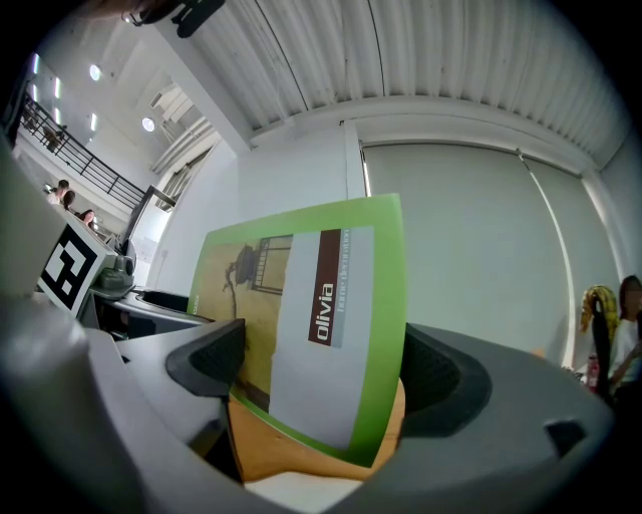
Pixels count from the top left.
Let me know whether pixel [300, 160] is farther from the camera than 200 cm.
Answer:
No.
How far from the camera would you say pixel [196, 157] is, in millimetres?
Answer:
I'd say 3275 mm.
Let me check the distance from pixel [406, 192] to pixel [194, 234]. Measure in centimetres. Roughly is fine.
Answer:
I'd say 169 cm.
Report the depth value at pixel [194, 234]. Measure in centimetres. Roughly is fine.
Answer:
About 110 cm.
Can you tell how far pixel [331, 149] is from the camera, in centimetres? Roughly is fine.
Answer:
The depth is 96 cm.
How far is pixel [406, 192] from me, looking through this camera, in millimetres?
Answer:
I'd estimate 848 mm.
